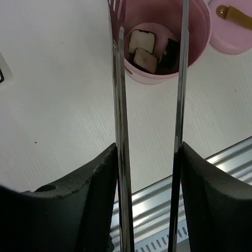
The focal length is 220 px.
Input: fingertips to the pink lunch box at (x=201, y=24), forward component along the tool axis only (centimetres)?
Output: 16.3 cm
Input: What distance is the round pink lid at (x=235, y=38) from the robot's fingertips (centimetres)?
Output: 30.2 cm
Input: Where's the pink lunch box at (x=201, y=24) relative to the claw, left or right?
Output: right
